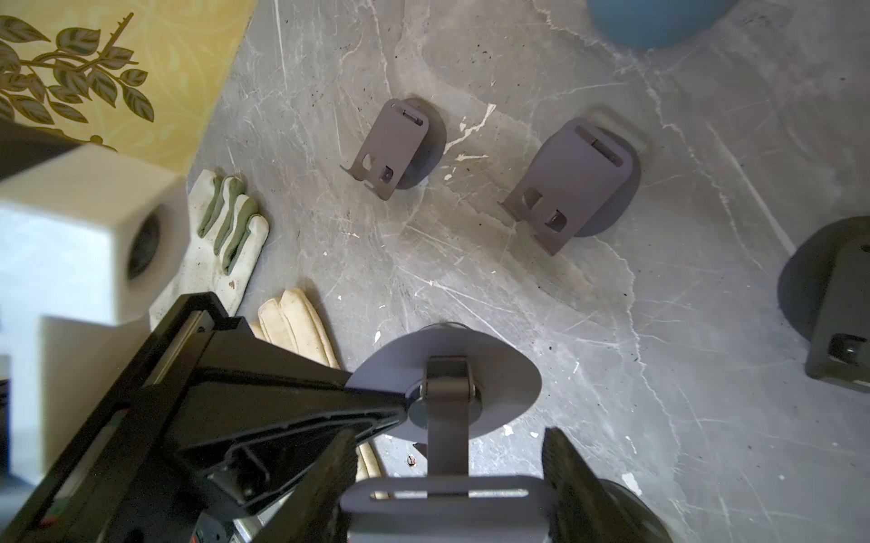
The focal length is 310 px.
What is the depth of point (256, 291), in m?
0.38
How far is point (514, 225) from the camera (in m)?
0.27
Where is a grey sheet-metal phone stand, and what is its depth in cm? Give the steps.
Location: (572, 195)
Endpoints: (540, 150), (613, 222)
Apparent size = sqrt((613 - 540)**2 + (222 - 150)**2) = 103 px
Physical size ~ 7.7 cm
Depth = focal length * physical size / apparent size = 310 * 7.7 / 103 = 23.2 cm
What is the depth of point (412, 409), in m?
0.12
